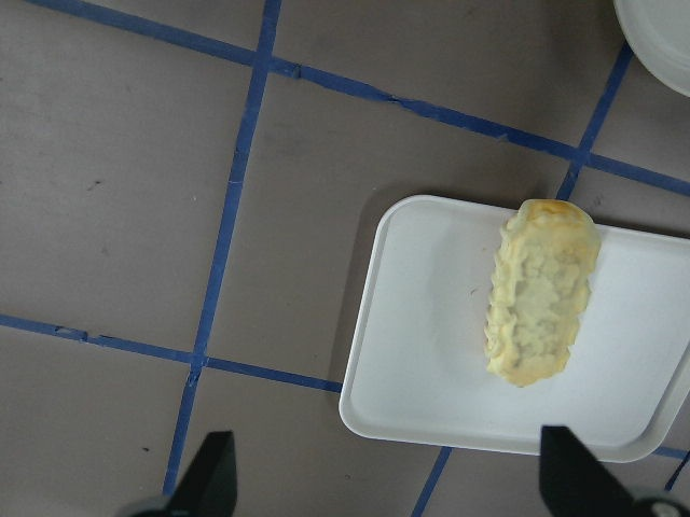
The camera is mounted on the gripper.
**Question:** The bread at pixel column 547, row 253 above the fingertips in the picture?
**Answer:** yes

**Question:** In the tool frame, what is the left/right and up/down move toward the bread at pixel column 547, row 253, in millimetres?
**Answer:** 122 millimeters to the right, then 41 millimeters up

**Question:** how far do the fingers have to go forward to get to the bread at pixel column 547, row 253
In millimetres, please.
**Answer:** around 183 millimeters

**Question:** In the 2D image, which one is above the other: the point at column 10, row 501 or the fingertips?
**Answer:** the fingertips

